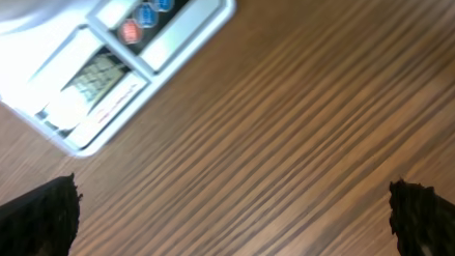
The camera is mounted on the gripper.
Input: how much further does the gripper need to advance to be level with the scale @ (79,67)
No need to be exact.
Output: 5in from the fingertips.
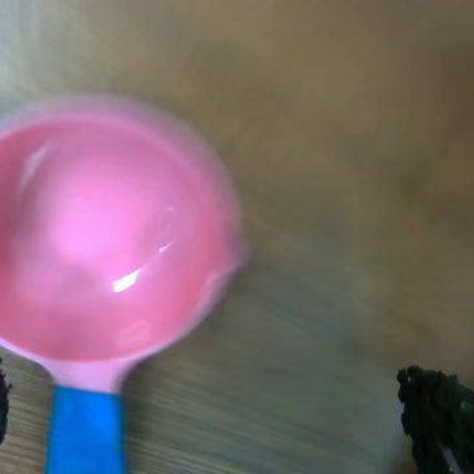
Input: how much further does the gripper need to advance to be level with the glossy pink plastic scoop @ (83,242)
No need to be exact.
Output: 2in from the fingertips.
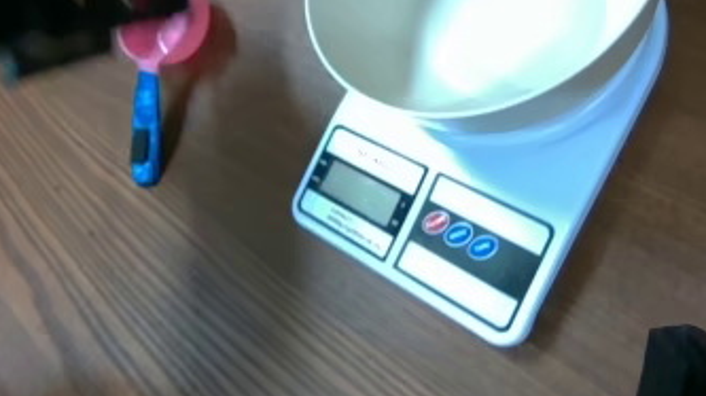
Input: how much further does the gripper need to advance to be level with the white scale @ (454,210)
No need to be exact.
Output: 9in from the fingertips.
